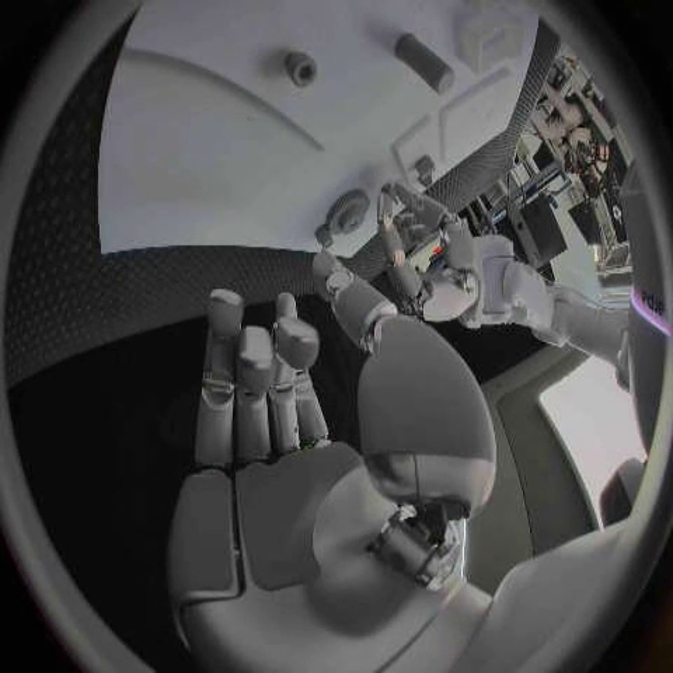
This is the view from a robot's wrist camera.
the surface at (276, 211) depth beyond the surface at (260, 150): 61 mm
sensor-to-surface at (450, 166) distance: 231 mm
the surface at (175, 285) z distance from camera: 155 mm
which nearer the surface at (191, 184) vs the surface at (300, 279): The surface at (191, 184)
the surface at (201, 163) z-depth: 82 mm
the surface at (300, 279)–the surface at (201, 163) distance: 258 mm
